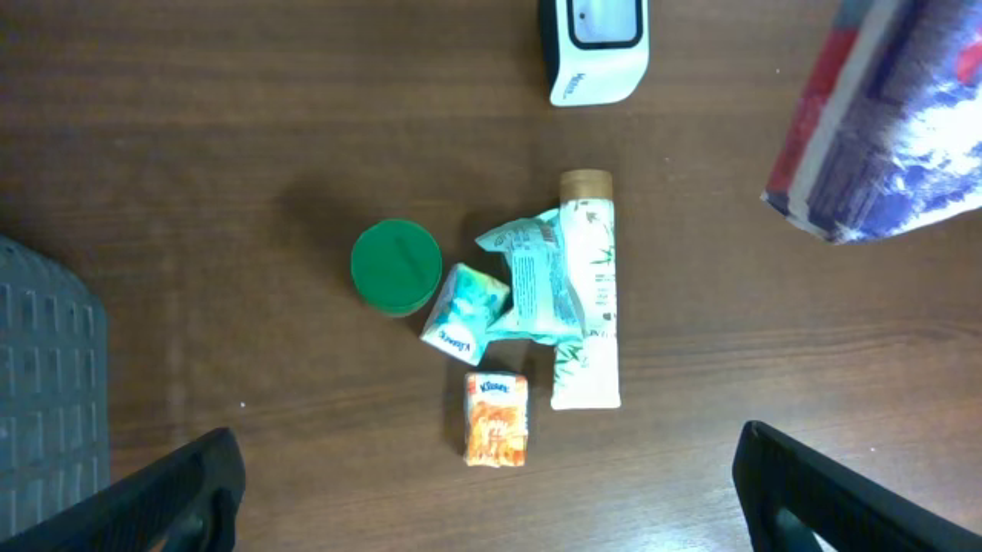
Please provide the camera-relative position of the teal packet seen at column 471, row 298 as an (x, y, z) triple in cm, using the convention x right, y down, z forward.
[-1.8, 1.7, 41.9]
What is the position of the green screw lid in cm, measured from the camera along the axes x right, y down, z forward?
[-7.0, -1.2, 36.2]
